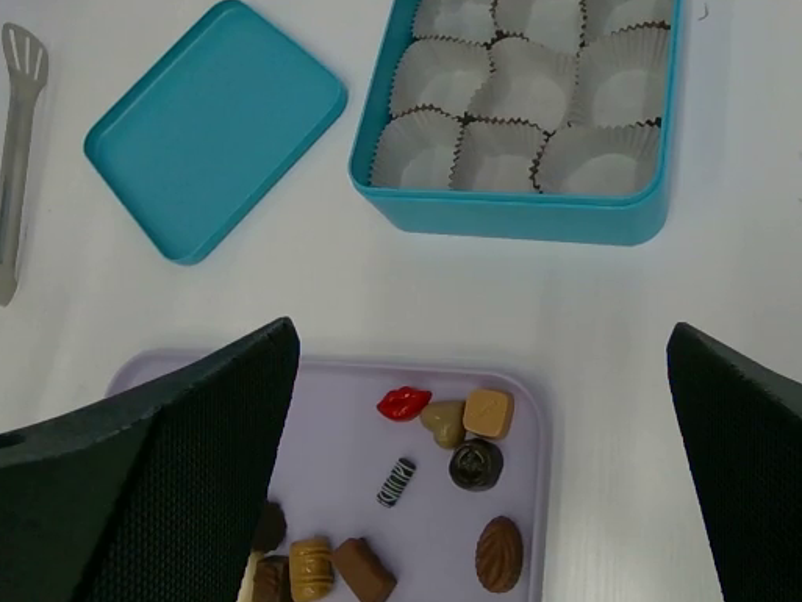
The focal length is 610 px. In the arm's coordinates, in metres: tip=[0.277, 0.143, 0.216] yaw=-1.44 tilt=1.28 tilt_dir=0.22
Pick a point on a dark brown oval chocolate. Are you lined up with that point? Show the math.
Dark brown oval chocolate: at (501, 548)
Where the gripper would land if lowered straight down: (602, 440)
Gap right in the image: about -0.053 m
Gap up in the image: about -0.053 m
Image right, in the arm's axes = (cos(yaw), sin(yaw)) = (cos(-1.44), sin(-1.44)) = (0.130, -0.991)
Image up, in the arm's axes = (-sin(yaw), cos(yaw)) = (0.991, 0.130)
Move = gap right * image right + gap up * image up = -0.053 * (0.130, -0.991) + (-0.053) * (0.991, 0.130) = (-0.059, 0.046) m
Goal = tip + move = (0.277, 0.143) + (-0.059, 0.046) = (0.218, 0.189) m
Length of the move = sqrt((-0.059)^2 + 0.046^2) = 0.075 m
Lined up (within 0.02 m)? 0.075 >= 0.02, so no
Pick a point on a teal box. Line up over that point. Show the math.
Teal box: at (630, 219)
Where the gripper would land if lowered straight down: (602, 440)
Gap right in the image: about 0.028 m
Gap up in the image: about 0.112 m
Image right, in the arm's axes = (cos(yaw), sin(yaw)) = (cos(-1.44), sin(-1.44)) = (0.130, -0.991)
Image up, in the arm's axes = (-sin(yaw), cos(yaw)) = (0.991, 0.130)
Move = gap right * image right + gap up * image up = 0.028 * (0.130, -0.991) + 0.112 * (0.991, 0.130) = (0.115, -0.013) m
Goal = tip + move = (0.277, 0.143) + (0.115, -0.013) = (0.392, 0.130) m
Length of the move = sqrt(0.115^2 + (-0.013)^2) = 0.116 m
Lined up to begin with (within 0.02 m)? 0.116 >= 0.02, so no
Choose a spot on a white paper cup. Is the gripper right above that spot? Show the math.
White paper cup: at (540, 8)
Where the gripper would land if lowered straight down: (602, 440)
Gap right in the image: about -0.019 m
Gap up in the image: about 0.280 m
Image right, in the arm's axes = (cos(yaw), sin(yaw)) = (cos(-1.44), sin(-1.44)) = (0.130, -0.991)
Image up, in the arm's axes = (-sin(yaw), cos(yaw)) = (0.991, 0.130)
Move = gap right * image right + gap up * image up = -0.019 * (0.130, -0.991) + 0.280 * (0.991, 0.130) = (0.275, 0.055) m
Goal = tip + move = (0.277, 0.143) + (0.275, 0.055) = (0.552, 0.198) m
Length of the move = sqrt(0.275^2 + 0.055^2) = 0.280 m
Lined up (within 0.02 m)? 0.280 >= 0.02, so no
